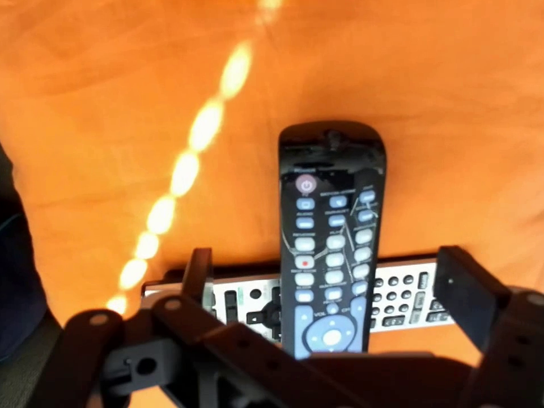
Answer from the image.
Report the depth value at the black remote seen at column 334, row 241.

The camera is 18.7 cm from the black remote seen at column 334, row 241.

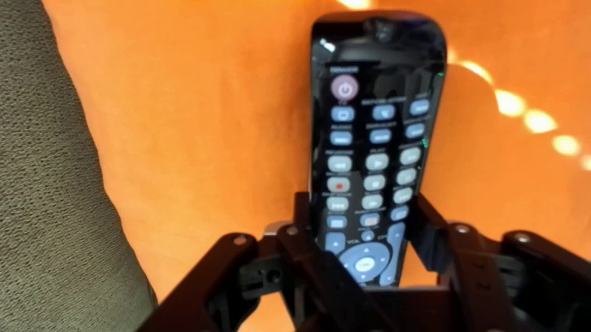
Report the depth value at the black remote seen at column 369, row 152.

The camera is 12.7 cm from the black remote seen at column 369, row 152.

